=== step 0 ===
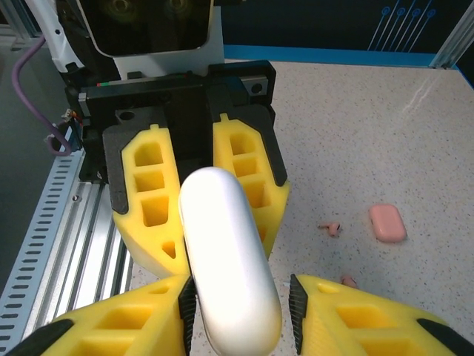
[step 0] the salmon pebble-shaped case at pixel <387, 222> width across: 4.5 cm
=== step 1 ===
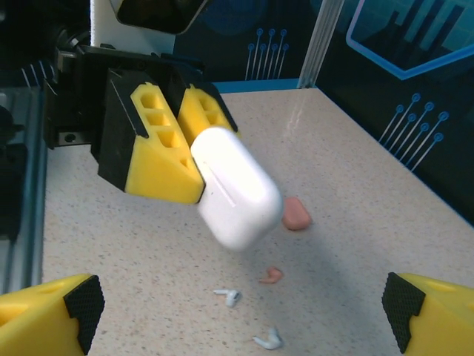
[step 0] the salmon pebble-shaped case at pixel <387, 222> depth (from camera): 42.3 cm
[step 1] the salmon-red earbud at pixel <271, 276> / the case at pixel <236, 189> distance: 30.2 cm
